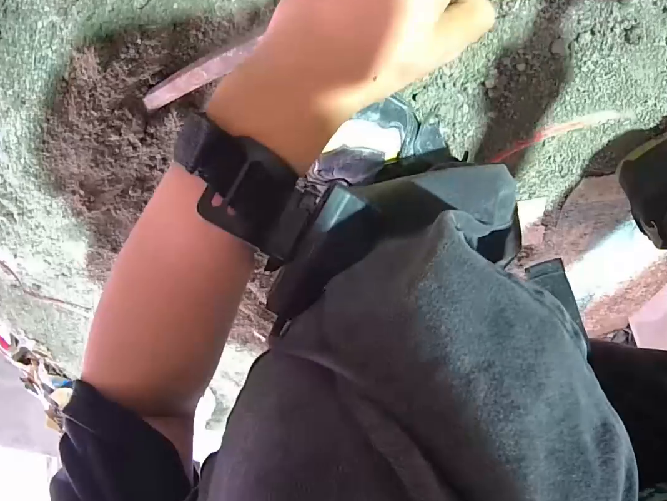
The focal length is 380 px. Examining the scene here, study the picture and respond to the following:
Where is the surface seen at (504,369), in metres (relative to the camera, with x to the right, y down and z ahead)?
(0.050, 0.036, 0.103)

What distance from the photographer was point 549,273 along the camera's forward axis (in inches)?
9.41

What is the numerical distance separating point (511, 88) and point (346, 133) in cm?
16.0

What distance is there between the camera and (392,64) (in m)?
0.139

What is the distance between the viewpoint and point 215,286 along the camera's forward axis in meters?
0.158

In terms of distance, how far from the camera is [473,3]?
13.4 centimetres

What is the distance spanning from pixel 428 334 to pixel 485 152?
12.01 inches

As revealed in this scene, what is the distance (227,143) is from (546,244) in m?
0.559

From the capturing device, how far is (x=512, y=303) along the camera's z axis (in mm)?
127

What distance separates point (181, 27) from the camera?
9.26 inches

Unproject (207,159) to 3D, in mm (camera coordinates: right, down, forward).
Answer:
(-49, -35, 140)

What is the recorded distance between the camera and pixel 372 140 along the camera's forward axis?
0.894 feet

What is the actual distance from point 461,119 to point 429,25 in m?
0.220

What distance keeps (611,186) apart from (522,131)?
0.603ft

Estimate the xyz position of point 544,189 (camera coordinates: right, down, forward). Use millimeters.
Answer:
(259, -78, 421)

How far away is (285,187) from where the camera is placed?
15.9cm

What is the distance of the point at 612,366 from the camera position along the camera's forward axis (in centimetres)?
25.8
